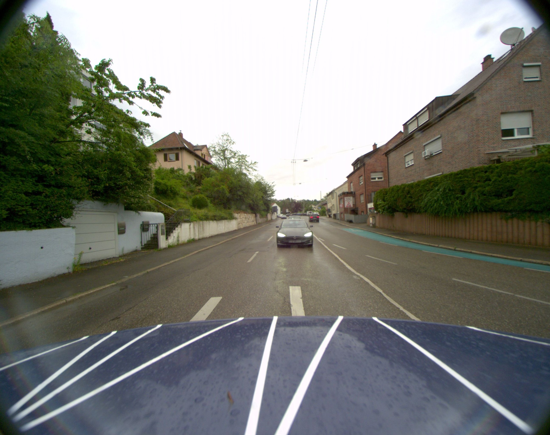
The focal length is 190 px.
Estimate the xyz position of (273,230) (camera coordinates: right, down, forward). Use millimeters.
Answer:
(-298, 1283, 22411)

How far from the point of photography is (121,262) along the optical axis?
8184 millimetres

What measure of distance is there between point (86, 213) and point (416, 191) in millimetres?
18437

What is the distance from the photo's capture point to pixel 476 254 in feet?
26.9

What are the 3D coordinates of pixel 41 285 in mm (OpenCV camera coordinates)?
(-6684, 1874, 5493)

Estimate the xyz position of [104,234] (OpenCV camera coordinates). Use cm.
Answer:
(-767, 65, 861)

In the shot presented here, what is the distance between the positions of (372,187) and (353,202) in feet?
20.2

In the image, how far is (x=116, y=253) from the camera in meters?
9.16

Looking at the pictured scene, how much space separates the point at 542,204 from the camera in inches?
327

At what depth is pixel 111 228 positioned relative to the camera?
354 inches

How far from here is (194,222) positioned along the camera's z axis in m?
14.4

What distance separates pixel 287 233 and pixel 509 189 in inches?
420

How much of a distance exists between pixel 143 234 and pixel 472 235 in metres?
18.4

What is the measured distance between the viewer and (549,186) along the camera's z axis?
7960 mm

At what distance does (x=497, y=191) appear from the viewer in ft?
30.9

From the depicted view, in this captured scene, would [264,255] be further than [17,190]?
Yes

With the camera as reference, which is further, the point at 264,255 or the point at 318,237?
the point at 318,237

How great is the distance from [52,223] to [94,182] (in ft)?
9.00

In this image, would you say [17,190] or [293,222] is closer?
[17,190]

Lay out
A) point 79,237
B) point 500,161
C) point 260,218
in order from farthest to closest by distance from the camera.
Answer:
point 260,218, point 500,161, point 79,237

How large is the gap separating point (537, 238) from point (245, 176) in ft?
90.2

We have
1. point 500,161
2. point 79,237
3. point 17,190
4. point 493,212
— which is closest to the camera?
point 17,190

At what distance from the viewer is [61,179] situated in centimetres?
603
